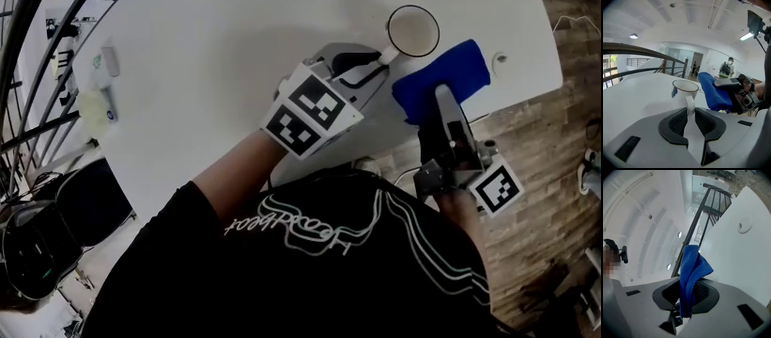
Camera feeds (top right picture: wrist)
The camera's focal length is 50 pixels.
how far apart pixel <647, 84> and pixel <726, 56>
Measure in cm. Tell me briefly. In the real scene, pixel <647, 84> and pixel <726, 56> are separated by 370.7cm, point to point.
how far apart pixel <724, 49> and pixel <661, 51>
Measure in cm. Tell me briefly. In the real scene, pixel <724, 49> and pixel <661, 51> are separated by 464.1cm, point to point.
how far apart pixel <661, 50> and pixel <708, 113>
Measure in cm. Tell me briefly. In the real scene, pixel <661, 50> and pixel <708, 113> are separated by 494.7cm, point to point.
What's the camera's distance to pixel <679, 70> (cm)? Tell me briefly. From where the picture was taken, pixel <679, 70> is about 299.9cm away.
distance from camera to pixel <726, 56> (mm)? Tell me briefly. The z-distance from the camera to pixel <726, 56> is 2280mm.
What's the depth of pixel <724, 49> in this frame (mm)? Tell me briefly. Pixel <724, 49> appears at a camera distance of 2137mm.
